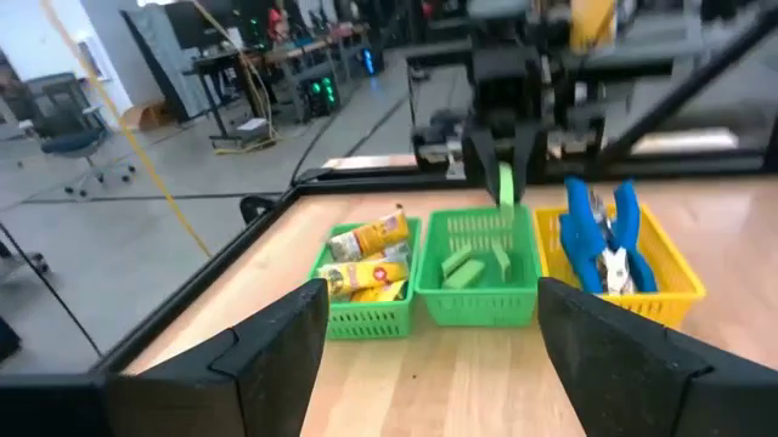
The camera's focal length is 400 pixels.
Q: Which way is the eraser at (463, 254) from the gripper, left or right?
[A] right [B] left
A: A
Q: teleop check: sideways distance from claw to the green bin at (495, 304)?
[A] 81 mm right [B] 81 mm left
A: A
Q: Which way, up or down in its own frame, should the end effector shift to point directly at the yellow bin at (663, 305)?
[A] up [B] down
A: B
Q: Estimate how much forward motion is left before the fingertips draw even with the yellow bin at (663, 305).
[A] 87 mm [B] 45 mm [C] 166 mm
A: C
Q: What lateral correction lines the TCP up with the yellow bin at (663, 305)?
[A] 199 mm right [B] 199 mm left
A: A
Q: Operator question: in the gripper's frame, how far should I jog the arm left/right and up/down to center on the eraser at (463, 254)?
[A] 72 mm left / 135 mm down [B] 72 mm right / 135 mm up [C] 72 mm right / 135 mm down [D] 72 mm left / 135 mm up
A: C
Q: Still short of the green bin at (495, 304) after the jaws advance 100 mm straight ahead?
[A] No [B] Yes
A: B
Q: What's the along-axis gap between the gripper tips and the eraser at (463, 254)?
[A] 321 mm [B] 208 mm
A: A
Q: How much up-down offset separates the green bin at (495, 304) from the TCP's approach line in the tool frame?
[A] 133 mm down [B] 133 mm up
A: A
